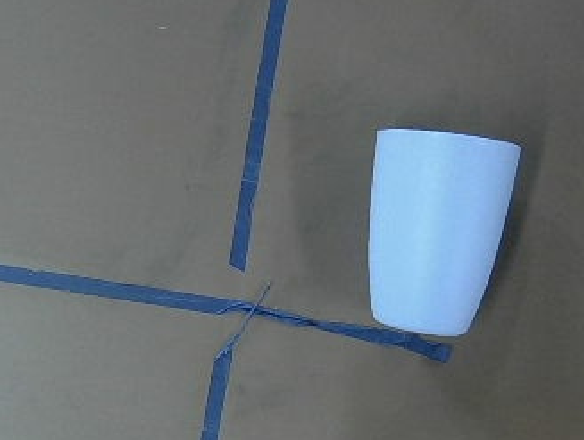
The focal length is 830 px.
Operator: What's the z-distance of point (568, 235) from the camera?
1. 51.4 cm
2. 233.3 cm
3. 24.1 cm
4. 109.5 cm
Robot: 1
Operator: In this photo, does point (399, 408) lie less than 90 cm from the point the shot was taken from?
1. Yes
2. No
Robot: 1
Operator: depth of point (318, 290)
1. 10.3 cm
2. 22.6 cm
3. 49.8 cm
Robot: 3
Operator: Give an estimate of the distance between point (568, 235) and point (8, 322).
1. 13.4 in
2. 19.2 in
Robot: 1
